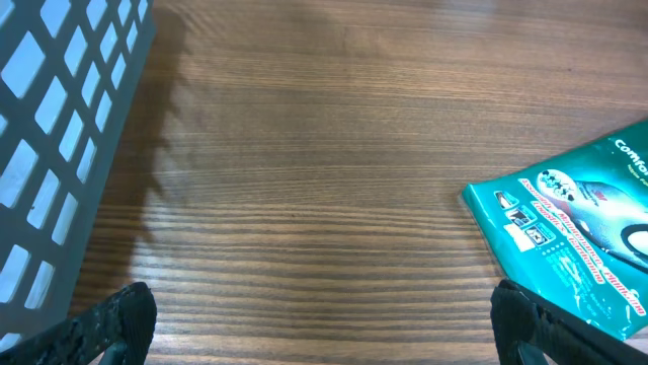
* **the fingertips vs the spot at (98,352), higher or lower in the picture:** higher
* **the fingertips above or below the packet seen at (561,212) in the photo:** below
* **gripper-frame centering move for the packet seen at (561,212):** 184 mm to the right / 60 mm down
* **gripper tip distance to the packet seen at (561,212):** 244 mm
